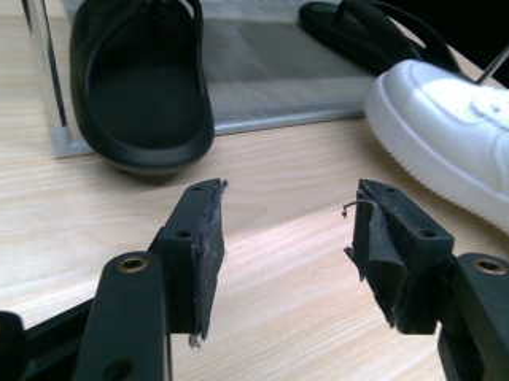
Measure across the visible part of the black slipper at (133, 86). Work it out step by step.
Real span ≈ 9.2 cm
Edge pixels: (71, 90), (203, 82)
Span in pixels = √((203 - 71)² + (90 - 82)²) = 132 px
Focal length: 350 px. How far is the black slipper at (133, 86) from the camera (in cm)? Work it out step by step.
Distance from the camera = focal length · real span / span in pixels = 350 · 9.2 / 132 = 24.4 cm
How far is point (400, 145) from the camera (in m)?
0.295
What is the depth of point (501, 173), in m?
0.246
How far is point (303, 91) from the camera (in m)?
0.368
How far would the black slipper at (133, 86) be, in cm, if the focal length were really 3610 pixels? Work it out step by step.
Distance from the camera = focal length · real span / span in pixels = 3610 · 9.2 / 132 = 251.6 cm
